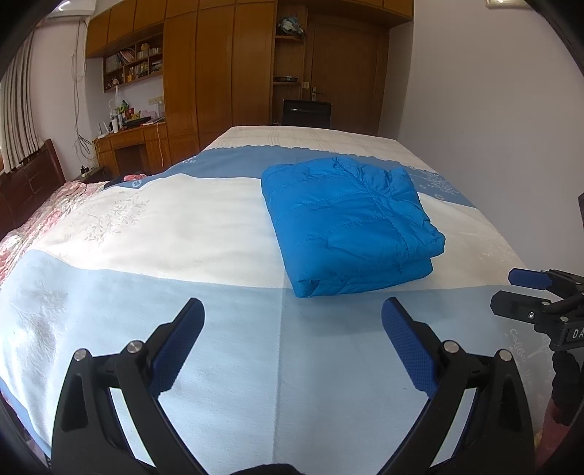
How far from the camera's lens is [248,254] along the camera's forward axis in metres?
0.328

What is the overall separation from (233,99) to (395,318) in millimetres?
2260

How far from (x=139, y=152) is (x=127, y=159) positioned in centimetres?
21.5

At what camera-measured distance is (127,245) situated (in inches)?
13.01

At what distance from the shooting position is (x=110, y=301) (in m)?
0.237

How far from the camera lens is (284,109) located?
5.777 ft

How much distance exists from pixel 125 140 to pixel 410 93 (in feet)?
10.200

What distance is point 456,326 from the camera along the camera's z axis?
230 millimetres

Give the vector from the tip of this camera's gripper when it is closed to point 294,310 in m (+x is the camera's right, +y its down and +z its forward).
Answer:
(0.001, 0.047, 0.122)

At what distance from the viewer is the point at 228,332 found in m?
0.224

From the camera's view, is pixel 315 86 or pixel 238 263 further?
pixel 315 86

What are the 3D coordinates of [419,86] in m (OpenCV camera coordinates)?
(1.156, -1.402, 1.450)

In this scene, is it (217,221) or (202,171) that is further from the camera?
(202,171)

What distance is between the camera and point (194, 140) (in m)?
1.995

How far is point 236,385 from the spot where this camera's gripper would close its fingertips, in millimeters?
125

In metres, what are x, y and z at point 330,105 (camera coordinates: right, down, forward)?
(0.337, -1.206, 1.746)

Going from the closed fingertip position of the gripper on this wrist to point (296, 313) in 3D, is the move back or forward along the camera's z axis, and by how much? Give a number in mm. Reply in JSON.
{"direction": "forward", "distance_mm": 119}

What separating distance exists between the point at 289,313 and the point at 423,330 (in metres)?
0.190

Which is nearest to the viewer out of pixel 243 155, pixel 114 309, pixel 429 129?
pixel 114 309

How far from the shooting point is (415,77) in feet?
4.889

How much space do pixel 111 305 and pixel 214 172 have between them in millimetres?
453

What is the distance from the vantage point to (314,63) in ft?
6.687

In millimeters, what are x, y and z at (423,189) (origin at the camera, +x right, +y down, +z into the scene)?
(409, -156, 608)

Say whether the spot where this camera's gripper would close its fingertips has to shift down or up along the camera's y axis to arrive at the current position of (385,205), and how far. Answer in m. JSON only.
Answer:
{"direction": "up", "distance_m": 0.083}

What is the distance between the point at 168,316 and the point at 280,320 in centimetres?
13.9

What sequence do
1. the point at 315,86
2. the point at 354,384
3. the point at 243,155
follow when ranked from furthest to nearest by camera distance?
1. the point at 315,86
2. the point at 243,155
3. the point at 354,384

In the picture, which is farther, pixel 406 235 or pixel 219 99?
pixel 219 99
